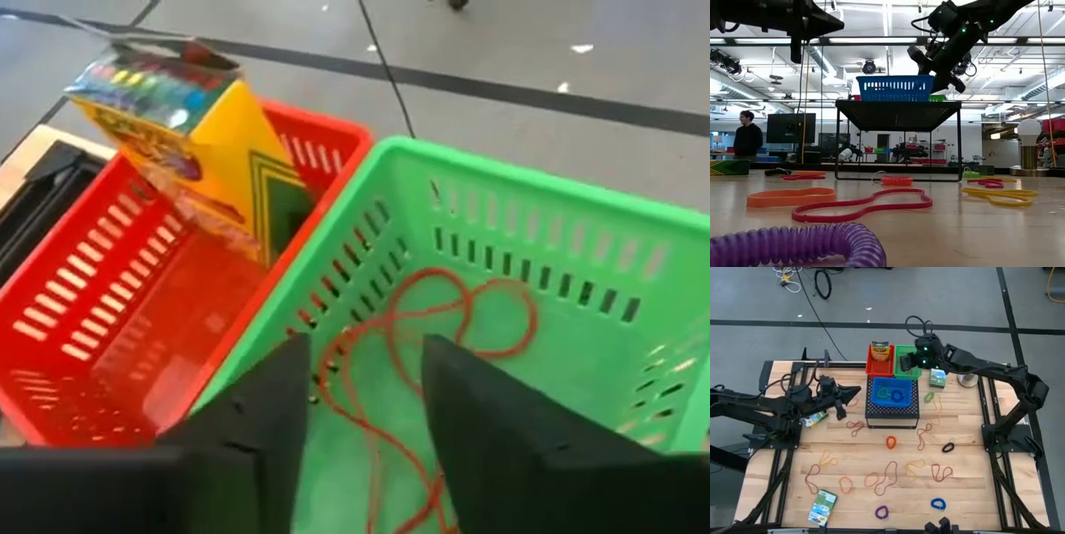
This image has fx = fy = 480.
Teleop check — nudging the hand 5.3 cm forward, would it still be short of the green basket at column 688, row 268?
no

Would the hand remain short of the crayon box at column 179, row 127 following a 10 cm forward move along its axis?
no

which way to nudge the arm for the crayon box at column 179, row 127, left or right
left

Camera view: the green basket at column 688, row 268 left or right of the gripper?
right

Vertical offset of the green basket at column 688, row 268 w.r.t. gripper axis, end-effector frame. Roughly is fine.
1 cm up

